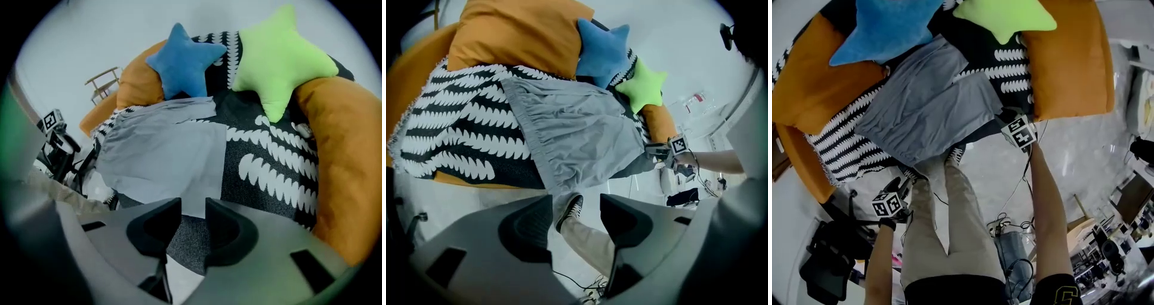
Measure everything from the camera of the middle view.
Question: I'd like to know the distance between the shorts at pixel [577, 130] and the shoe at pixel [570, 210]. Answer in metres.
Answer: approx 0.452 m

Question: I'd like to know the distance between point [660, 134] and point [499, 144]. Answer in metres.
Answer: approx 0.742 m

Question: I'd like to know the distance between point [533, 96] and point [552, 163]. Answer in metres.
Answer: approx 0.175 m

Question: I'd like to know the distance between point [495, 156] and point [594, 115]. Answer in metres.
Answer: approx 0.300 m

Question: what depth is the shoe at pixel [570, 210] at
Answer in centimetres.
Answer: I'd estimate 45.2 cm.

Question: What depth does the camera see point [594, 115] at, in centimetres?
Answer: Close to 29.6 cm.

